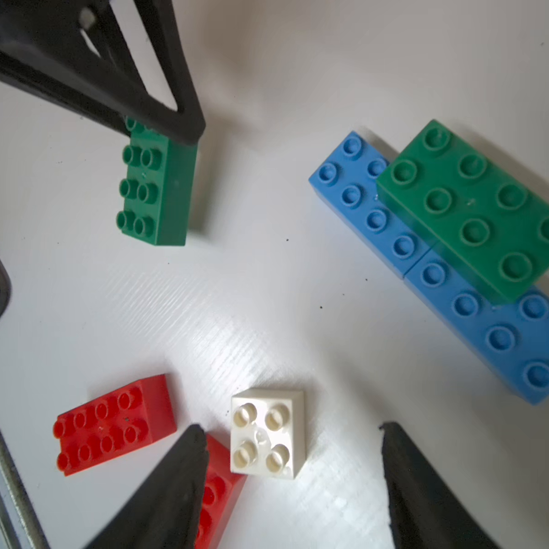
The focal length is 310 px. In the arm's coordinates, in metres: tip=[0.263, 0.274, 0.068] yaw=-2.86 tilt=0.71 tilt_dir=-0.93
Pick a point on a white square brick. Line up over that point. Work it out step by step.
White square brick: at (267, 431)
Spot straight below the gripper: (319, 406)
Gap right in the picture ≈ -0.021 m
Gap up in the picture ≈ -0.008 m
Picture right, in the arm's axes = (cos(yaw), sin(yaw)) = (cos(-2.86), sin(-2.86)) = (-0.961, -0.278)
Picture up, in the arm's axes = (-sin(yaw), cos(yaw)) = (0.278, -0.961)
Move = gap right · picture right + gap up · picture up = -0.021 · (-0.961, -0.278) + (-0.008) · (0.278, -0.961) = (0.018, 0.014) m
Target = tip + move = (0.263, 0.274) + (0.018, 0.014) = (0.281, 0.288) m
Distance to move = √(0.018² + 0.014²) = 0.023 m
Lined up already (within 0.02 m)? 0.023 ≥ 0.02, so no
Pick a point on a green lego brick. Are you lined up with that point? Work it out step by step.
Green lego brick: at (484, 222)
Spot straight below the gripper: (319, 406)
Gap right in the picture ≈ 0.068 m
Gap up in the picture ≈ 0.070 m
Picture right, in the arm's axes = (cos(yaw), sin(yaw)) = (cos(-2.86), sin(-2.86)) = (-0.961, -0.278)
Picture up, in the arm's axes = (-sin(yaw), cos(yaw)) = (0.278, -0.961)
Move = gap right · picture right + gap up · picture up = 0.068 · (-0.961, -0.278) + 0.070 · (0.278, -0.961) = (-0.046, -0.086) m
Target = tip + move = (0.263, 0.274) + (-0.046, -0.086) = (0.217, 0.188) m
Distance to move = √((-0.046)² + (-0.086)²) = 0.098 m
Lined up (within 0.02 m)? 0.098 ≥ 0.02, so no
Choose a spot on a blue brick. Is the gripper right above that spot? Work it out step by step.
Blue brick: at (343, 180)
Spot straight below the gripper: (319, 406)
Gap right in the picture ≈ 0.017 m
Gap up in the picture ≈ 0.100 m
Picture right, in the arm's axes = (cos(yaw), sin(yaw)) = (cos(-2.86), sin(-2.86)) = (-0.961, -0.278)
Picture up, in the arm's axes = (-sin(yaw), cos(yaw)) = (0.278, -0.961)
Move = gap right · picture right + gap up · picture up = 0.017 · (-0.961, -0.278) + 0.100 · (0.278, -0.961) = (0.011, -0.101) m
Target = tip + move = (0.263, 0.274) + (0.011, -0.101) = (0.274, 0.173) m
Distance to move = √(0.011² + (-0.101)²) = 0.102 m
Lined up (within 0.02 m)? 0.102 ≥ 0.02, so no
